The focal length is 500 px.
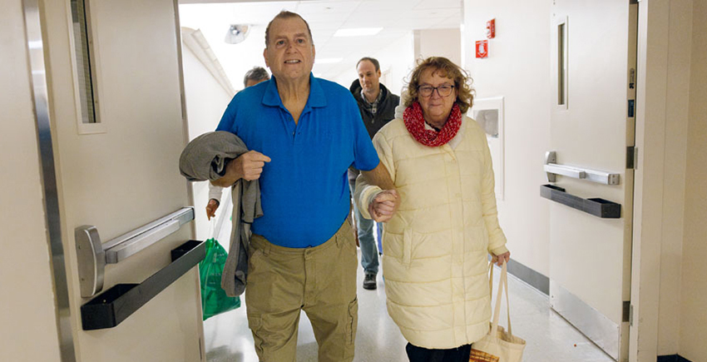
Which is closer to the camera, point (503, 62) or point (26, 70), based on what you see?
point (26, 70)

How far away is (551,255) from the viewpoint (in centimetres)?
332

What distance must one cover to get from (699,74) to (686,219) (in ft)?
2.23

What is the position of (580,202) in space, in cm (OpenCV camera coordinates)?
(127, 12, 279)

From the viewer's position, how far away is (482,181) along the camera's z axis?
2074 mm

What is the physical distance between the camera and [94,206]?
1.28 m

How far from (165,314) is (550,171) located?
2437 mm

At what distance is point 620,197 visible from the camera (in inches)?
98.4

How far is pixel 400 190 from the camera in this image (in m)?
1.96

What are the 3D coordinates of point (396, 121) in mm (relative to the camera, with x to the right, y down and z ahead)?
(177, -248, 2051)

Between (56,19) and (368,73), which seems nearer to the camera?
(56,19)

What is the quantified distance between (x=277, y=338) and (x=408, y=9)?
6391 millimetres

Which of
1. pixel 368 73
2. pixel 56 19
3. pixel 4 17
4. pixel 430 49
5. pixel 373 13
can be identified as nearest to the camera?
pixel 4 17

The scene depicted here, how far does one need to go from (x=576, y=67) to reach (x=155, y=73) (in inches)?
91.6

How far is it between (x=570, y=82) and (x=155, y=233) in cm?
252

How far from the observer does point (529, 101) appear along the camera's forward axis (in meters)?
3.66

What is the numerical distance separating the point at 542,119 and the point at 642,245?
52.5 inches

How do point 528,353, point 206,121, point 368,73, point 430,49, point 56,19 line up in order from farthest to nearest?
point 430,49 → point 206,121 → point 368,73 → point 528,353 → point 56,19

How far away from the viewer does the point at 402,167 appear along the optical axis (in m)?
1.96

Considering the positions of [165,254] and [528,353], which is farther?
[528,353]

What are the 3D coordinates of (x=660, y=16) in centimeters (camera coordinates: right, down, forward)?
(142, -76, 229)

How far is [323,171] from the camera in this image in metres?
1.71

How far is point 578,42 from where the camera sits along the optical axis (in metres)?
2.89
